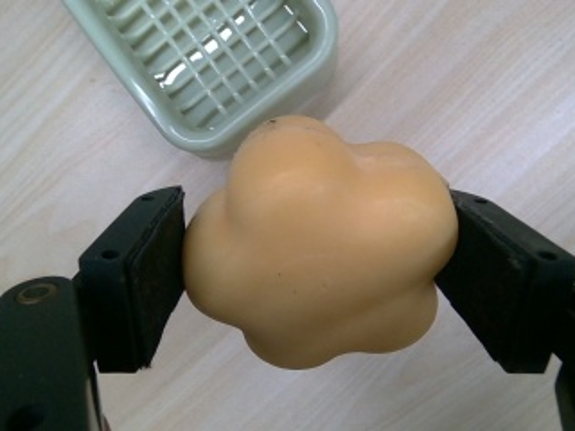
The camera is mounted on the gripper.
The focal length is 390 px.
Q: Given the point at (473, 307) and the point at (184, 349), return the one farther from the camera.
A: the point at (184, 349)
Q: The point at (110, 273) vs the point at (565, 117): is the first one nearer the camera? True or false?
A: true
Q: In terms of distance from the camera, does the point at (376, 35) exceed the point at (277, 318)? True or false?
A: true
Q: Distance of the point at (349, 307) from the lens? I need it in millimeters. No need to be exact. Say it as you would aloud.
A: eighty-one millimetres
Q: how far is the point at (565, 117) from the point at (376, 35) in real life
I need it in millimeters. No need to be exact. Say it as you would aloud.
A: ninety-four millimetres
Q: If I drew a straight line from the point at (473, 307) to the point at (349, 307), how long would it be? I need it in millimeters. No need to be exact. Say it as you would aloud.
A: twenty-seven millimetres
